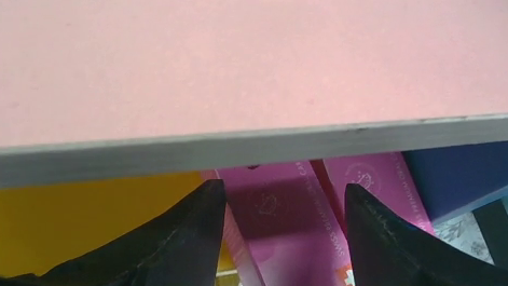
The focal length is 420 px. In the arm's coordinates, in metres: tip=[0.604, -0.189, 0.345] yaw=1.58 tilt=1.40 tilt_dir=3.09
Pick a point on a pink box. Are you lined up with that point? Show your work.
Pink box: at (287, 244)
Where the gripper would land, going straight down: (283, 191)
Error right in the picture: about 0.004 m
Error up in the picture: about -0.016 m
Picture right, in the arm's axes = (cos(yaw), sin(yaw)) = (cos(1.58), sin(1.58)) = (-0.009, 1.000)
Picture up, in the arm's axes = (-sin(yaw), cos(yaw)) = (-1.000, -0.009)
Move = error right * picture right + error up * picture up = 0.004 * (-0.009, 1.000) + (-0.016) * (-1.000, -0.009) = (0.016, 0.004) m
New position = tip + move = (0.604, -0.189) + (0.016, 0.004) = (0.620, -0.185) m
Distance to move = sqrt(0.016^2 + 0.004^2) = 0.016 m
Lined up (within 0.02 m)? 0.016 < 0.02, so yes
